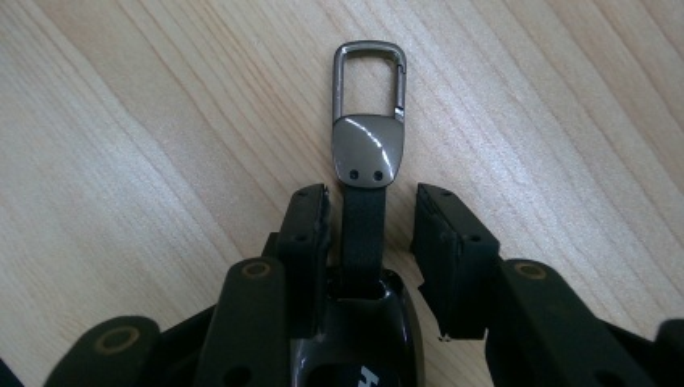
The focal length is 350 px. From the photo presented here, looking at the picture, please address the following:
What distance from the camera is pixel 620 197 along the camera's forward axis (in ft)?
0.351

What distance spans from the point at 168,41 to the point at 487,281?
111 millimetres

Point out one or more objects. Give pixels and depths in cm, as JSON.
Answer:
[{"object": "dark car key fob", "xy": [358, 339], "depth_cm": 8.0}, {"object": "grey metal carabiner clip", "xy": [370, 121], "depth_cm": 9.9}]

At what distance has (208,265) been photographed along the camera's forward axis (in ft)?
0.370

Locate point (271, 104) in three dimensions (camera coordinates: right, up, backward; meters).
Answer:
(-0.021, 0.027, -0.108)

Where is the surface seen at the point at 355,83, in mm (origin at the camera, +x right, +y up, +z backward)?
(4, 33, -106)

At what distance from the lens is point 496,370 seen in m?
0.069

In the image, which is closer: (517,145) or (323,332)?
(323,332)

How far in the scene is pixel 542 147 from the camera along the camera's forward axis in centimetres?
10.6

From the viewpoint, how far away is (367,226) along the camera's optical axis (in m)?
0.084

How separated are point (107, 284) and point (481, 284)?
0.376 ft

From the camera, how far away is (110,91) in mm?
109

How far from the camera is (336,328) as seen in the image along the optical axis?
8.1 centimetres

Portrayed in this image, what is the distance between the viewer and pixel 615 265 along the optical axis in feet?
0.357

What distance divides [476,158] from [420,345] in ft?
0.188

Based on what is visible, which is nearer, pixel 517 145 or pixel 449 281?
pixel 449 281

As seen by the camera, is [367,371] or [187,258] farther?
[187,258]

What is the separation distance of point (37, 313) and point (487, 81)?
16.3cm
